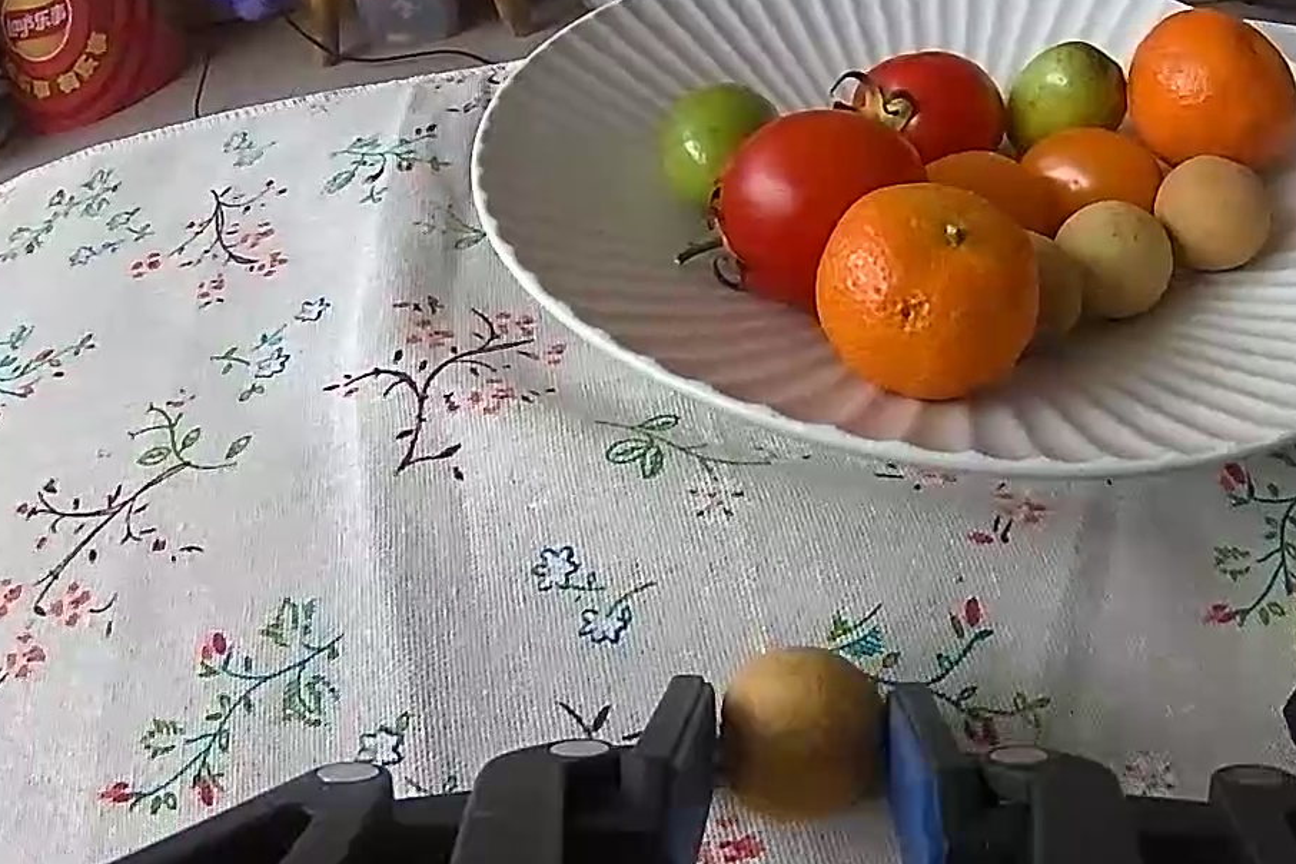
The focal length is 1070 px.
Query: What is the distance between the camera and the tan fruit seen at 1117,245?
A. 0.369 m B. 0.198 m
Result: B
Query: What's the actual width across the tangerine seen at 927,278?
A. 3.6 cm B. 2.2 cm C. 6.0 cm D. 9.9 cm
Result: A
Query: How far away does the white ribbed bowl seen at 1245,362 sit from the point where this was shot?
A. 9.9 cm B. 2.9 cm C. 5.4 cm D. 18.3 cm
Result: D
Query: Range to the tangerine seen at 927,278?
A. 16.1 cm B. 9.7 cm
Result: A
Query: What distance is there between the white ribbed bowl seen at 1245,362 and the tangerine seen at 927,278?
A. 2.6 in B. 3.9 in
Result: A
